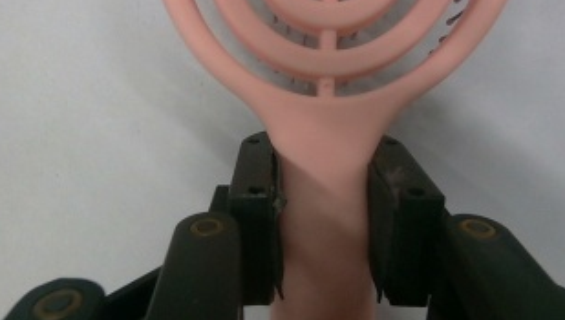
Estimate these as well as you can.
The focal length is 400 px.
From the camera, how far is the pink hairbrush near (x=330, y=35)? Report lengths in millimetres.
About 67 mm

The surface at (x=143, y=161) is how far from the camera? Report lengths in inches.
About 4.6 in

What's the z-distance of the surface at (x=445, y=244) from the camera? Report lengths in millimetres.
About 64 mm

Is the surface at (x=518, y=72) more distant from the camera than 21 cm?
No

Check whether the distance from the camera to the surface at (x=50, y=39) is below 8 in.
Yes

